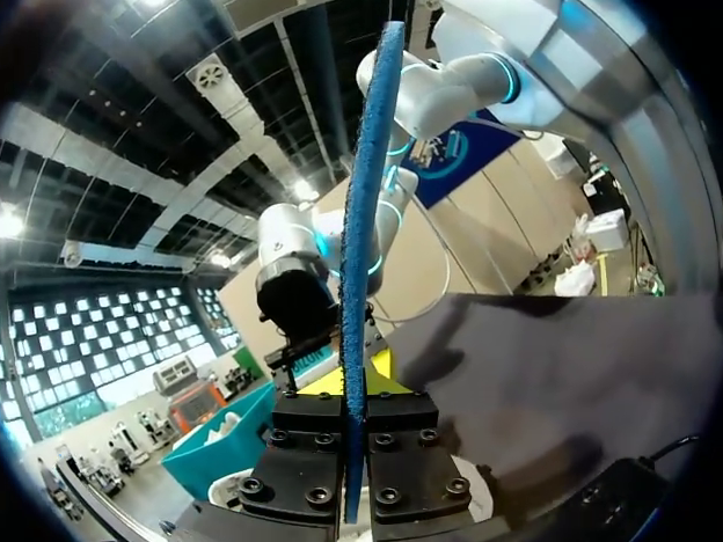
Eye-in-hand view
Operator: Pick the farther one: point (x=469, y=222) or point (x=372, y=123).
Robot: point (x=469, y=222)
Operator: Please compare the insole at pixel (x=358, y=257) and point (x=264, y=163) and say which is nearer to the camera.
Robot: the insole at pixel (x=358, y=257)
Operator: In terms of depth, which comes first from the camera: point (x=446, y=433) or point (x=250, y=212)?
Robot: point (x=446, y=433)
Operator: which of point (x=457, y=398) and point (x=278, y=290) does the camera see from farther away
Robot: point (x=457, y=398)
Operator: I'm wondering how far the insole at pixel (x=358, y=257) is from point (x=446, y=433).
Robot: 0.316 m
